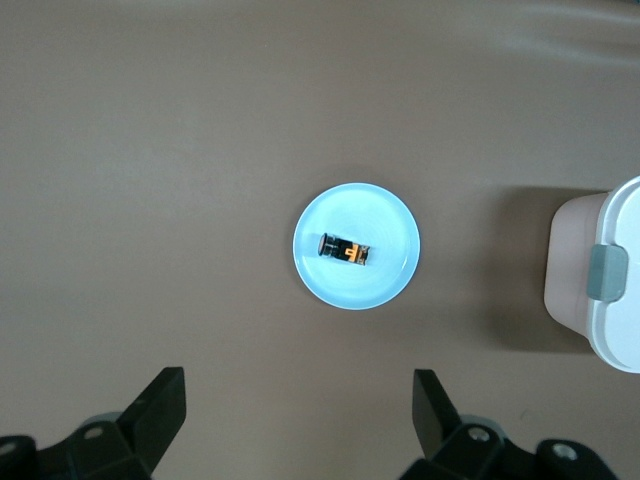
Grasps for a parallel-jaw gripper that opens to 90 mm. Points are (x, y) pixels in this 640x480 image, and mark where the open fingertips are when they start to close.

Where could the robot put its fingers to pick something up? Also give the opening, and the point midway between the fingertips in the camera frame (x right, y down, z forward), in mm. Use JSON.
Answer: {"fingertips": [[338, 264], [347, 232]], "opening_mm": 49, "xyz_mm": [29, 6, 574]}

